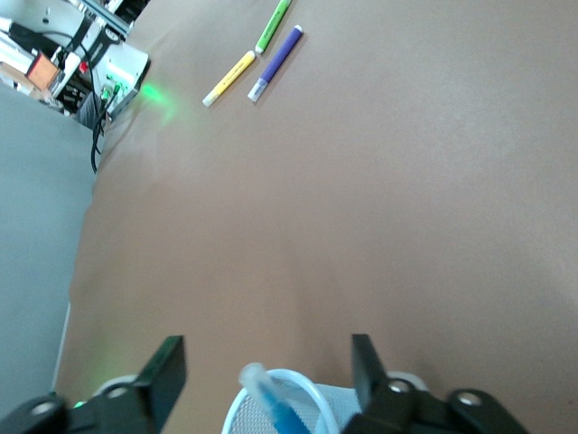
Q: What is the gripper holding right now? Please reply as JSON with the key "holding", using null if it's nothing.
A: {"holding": null}
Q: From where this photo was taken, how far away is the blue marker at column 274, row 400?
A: 20.5 cm from the camera.
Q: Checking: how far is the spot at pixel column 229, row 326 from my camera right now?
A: About 39.4 cm.
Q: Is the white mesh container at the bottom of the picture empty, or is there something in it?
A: It isn't empty; a blue item with a pale, see-through end is sticking out of it.
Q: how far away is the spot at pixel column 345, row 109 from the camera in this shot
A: The camera is 40.8 cm from the spot at pixel column 345, row 109.
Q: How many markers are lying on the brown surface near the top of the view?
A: Three markers are lying there.
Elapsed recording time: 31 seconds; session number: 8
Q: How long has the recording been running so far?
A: The recording has been running for 31 seconds.
